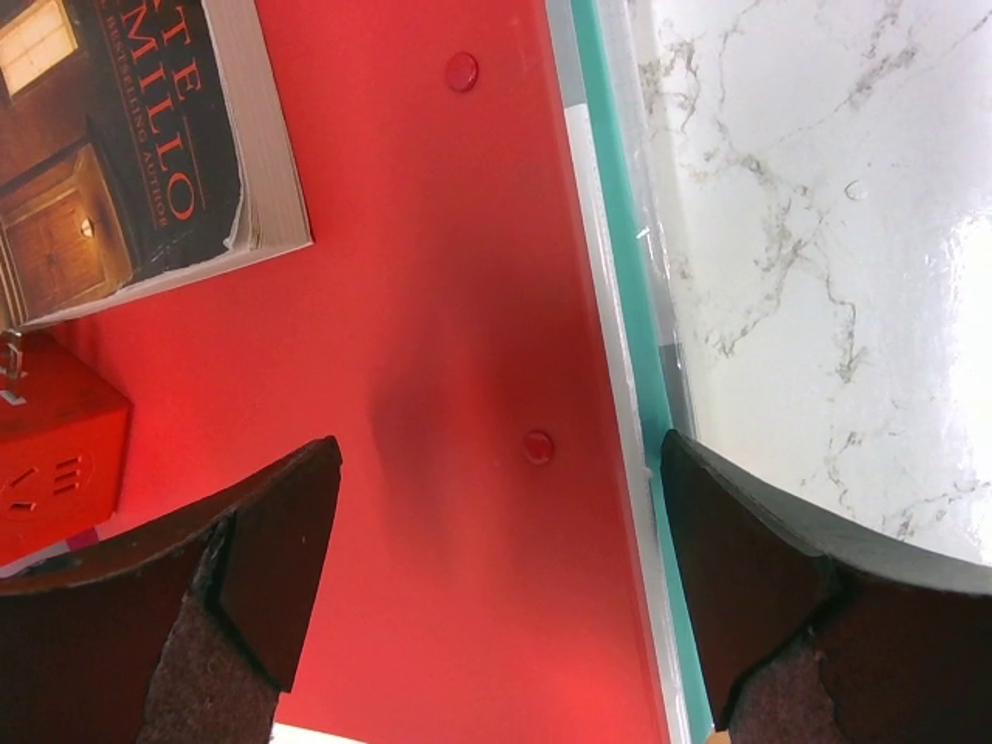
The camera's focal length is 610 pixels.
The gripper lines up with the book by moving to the left.
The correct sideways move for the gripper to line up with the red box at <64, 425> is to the left.
